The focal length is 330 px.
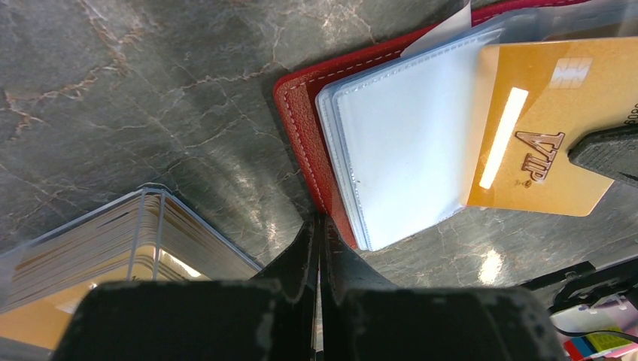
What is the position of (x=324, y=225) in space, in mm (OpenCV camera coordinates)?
(0, 17, 129)

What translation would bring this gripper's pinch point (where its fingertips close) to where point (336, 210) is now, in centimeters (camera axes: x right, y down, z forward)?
(0.7, -0.6, -0.6)

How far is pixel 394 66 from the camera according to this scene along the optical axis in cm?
9.3

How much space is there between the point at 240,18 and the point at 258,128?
0.115 ft

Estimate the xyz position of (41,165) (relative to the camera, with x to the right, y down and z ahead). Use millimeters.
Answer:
(-86, -5, 97)

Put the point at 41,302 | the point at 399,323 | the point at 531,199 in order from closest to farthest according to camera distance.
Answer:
the point at 399,323 → the point at 41,302 → the point at 531,199

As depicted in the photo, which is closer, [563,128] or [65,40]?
[65,40]

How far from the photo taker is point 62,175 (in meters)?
0.102

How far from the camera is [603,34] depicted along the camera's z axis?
0.101m

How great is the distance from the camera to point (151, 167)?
108 mm

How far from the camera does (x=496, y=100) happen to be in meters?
0.112

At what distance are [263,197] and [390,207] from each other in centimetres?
5.3

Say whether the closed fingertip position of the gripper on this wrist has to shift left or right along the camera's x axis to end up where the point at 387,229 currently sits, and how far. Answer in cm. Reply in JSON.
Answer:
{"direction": "right", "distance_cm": 3.0}

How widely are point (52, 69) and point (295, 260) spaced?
7.9 cm

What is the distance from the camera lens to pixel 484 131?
0.122 metres

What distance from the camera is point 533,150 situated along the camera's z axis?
12.3cm

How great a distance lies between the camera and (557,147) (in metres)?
0.120

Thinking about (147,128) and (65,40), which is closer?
(65,40)

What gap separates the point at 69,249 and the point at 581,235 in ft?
1.039

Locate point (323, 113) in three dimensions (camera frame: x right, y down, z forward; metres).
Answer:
(0.000, -0.020, 0.098)

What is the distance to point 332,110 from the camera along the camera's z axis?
0.097m

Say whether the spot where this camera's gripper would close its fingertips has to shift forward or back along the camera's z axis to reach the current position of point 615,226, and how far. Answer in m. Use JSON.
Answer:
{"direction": "forward", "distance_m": 0.106}

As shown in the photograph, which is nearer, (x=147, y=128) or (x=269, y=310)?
(x=269, y=310)

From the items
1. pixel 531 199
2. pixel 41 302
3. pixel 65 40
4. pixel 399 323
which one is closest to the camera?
pixel 399 323

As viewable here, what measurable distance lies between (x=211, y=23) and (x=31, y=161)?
6.9 cm

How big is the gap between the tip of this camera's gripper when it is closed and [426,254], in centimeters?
9.1
